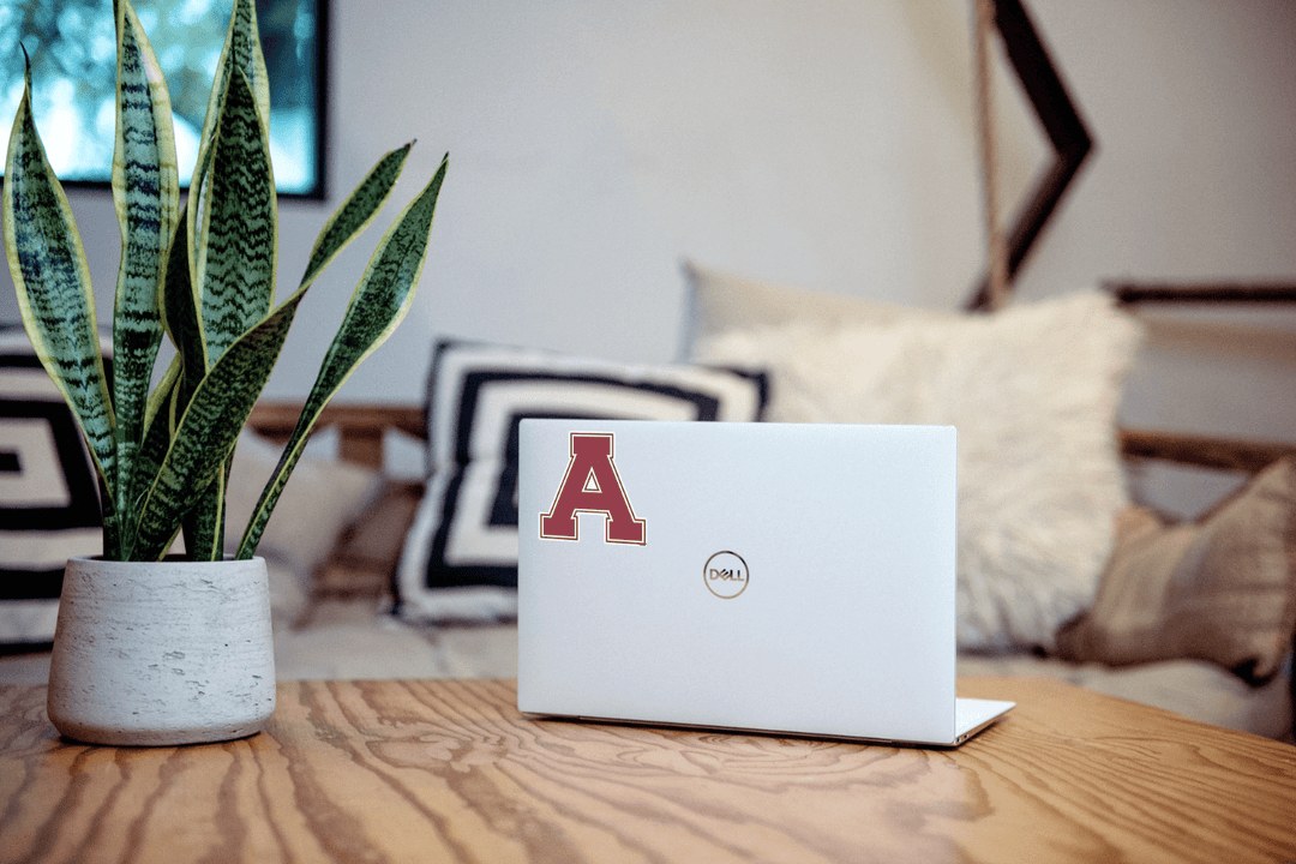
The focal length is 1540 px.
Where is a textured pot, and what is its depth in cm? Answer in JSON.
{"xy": [161, 653], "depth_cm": 97.1}
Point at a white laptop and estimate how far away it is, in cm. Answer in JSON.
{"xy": [743, 580], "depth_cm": 103.2}
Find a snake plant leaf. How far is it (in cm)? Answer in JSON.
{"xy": [357, 336], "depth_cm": 104.6}
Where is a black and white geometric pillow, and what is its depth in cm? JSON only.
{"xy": [487, 459], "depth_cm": 181.4}
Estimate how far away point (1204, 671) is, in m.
1.572
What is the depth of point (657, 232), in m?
2.510
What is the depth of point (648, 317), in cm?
250.5
